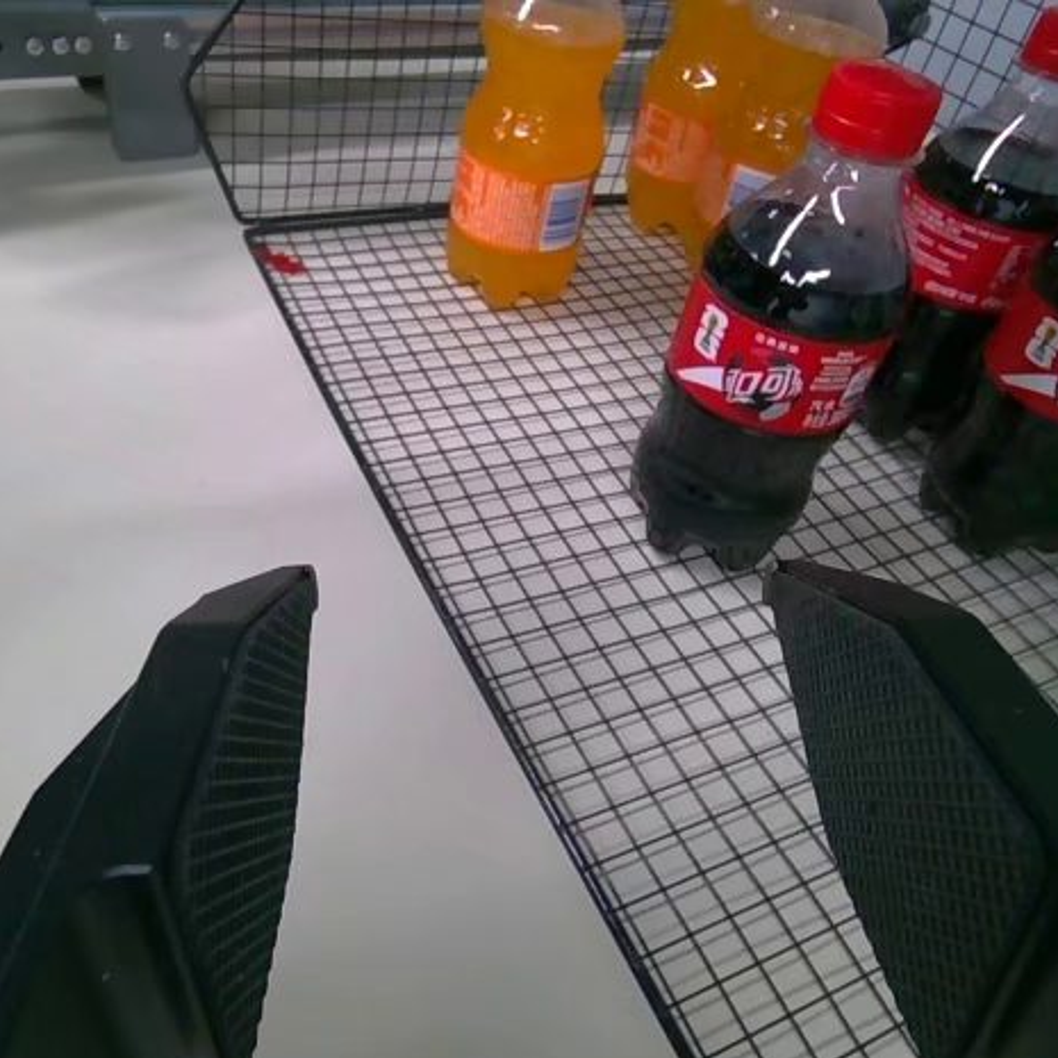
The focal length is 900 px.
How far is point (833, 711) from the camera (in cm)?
8.7
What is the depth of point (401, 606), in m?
0.29
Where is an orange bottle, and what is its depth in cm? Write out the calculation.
Pixel: (529, 160)
Edge pixels: (463, 137), (600, 162)
Apparent size = sqrt((600 - 463)**2 + (162 - 137)**2) = 139 px
Actual size ~ 5.9 cm
Depth = focal length * actual size / apparent size = 900 * 5.9 / 139 = 38.2 cm
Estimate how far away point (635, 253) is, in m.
0.47
